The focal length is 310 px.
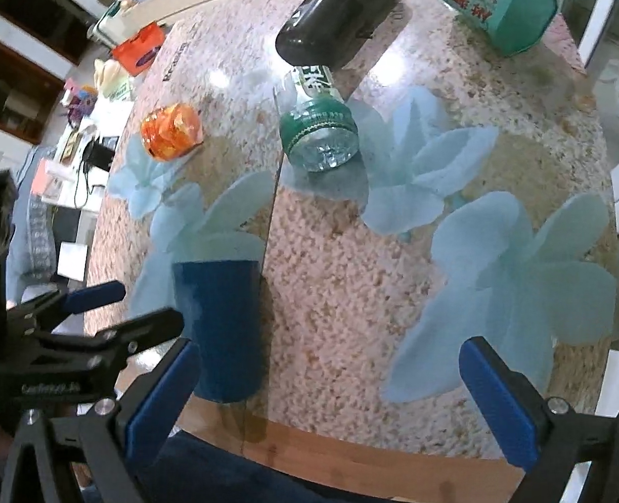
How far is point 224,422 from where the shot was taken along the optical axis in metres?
0.28

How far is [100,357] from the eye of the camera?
0.358 ft

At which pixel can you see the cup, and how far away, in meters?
(222, 327), 0.227 meters

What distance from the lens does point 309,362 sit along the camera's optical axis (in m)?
0.26

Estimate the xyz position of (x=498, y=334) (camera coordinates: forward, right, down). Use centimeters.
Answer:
(20.4, 14.7, 6.6)

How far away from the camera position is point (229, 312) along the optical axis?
0.755 feet

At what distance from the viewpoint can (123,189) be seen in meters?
0.39

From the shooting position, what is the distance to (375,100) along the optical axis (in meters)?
0.27

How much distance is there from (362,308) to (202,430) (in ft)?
0.74

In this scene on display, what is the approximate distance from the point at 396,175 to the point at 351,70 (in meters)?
0.14

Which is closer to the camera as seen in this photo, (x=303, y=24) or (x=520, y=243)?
(x=520, y=243)

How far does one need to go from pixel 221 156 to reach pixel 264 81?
0.11 metres

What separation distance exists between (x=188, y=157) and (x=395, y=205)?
252 millimetres

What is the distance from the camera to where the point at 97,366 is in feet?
0.33

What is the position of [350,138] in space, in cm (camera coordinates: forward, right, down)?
(23.6, 3.2, -9.1)

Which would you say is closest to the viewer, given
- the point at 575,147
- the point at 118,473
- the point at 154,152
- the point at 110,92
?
the point at 118,473

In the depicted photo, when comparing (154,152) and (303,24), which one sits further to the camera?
(154,152)

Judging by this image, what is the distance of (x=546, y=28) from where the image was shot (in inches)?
8.28
